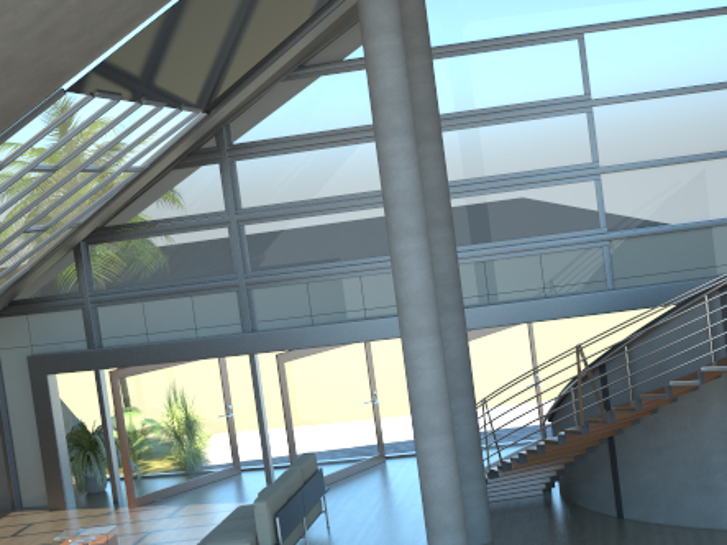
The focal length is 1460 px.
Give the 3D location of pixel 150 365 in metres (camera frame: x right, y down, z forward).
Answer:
(-3.06, 1.33, 20.92)

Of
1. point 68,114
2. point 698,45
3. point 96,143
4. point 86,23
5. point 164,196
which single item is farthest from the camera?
point 164,196

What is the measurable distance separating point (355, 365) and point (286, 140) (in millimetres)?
3506

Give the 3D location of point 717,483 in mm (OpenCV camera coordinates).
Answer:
(3660, 2177, 14920)

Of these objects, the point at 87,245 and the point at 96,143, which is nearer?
the point at 96,143

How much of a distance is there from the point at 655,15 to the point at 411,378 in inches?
315

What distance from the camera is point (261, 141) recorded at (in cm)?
1997

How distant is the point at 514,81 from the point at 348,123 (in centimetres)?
229

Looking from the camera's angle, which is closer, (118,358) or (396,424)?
(118,358)

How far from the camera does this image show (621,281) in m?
19.4

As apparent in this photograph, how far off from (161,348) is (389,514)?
4.42 m

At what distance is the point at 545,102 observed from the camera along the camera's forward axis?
19.3 metres

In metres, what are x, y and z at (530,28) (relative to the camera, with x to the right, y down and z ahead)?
(2.21, -3.22, 19.28)

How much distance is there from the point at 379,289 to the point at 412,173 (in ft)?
21.7

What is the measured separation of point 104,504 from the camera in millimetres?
21077

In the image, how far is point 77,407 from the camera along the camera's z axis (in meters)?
34.0

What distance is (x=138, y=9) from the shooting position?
13.0 m

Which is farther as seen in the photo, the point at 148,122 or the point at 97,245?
the point at 97,245

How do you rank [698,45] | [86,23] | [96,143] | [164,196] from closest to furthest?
1. [86,23]
2. [96,143]
3. [698,45]
4. [164,196]

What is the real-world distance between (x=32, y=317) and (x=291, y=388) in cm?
424

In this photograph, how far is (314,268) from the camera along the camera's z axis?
19.9m

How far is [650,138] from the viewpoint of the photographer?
19.2 metres

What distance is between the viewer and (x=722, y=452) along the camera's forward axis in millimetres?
14844
